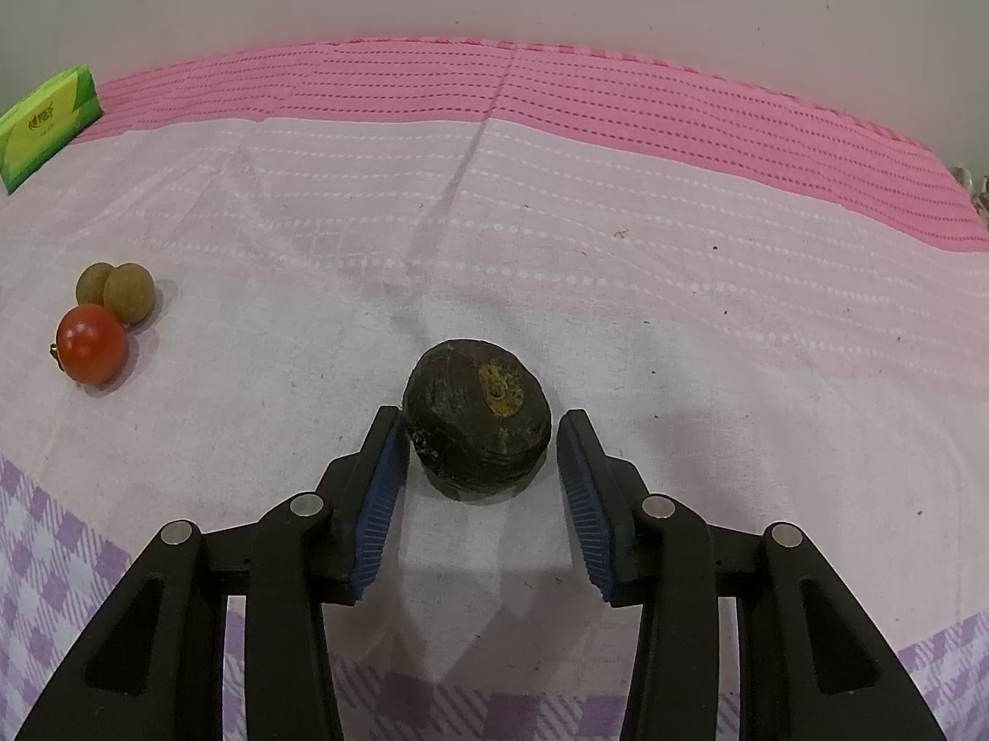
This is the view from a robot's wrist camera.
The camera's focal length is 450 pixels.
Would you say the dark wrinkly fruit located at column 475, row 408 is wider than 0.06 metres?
No.
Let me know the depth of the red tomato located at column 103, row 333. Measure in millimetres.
120 millimetres.
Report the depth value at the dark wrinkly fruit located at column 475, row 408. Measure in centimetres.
10.3 centimetres.
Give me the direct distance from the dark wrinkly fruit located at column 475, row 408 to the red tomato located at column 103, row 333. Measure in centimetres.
13.7 centimetres.
